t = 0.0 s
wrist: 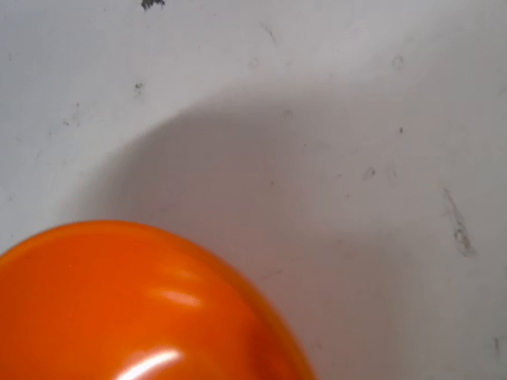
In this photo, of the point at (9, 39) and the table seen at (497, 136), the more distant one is the point at (9, 39).
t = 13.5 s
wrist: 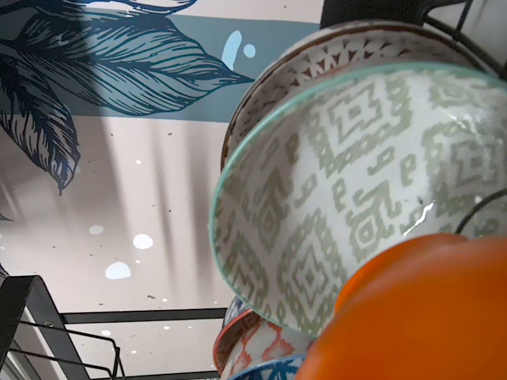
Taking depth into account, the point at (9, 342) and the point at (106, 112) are 20.1 centimeters apart.
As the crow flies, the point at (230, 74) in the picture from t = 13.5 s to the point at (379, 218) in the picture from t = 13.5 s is 21.2 centimeters.
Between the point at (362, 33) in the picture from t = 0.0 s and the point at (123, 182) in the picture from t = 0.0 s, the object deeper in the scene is the point at (123, 182) in the picture from t = 0.0 s.
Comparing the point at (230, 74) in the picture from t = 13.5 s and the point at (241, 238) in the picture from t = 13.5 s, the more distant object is the point at (230, 74) in the picture from t = 13.5 s.
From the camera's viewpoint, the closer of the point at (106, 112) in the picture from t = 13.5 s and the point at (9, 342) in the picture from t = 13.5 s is the point at (9, 342) in the picture from t = 13.5 s.
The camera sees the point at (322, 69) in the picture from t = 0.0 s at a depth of 13.9 centimeters.
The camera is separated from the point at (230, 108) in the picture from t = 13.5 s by 35.5 centimeters.
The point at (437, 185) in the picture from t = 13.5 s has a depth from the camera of 15.1 centimeters.
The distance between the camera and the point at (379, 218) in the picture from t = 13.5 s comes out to 16.7 centimeters.
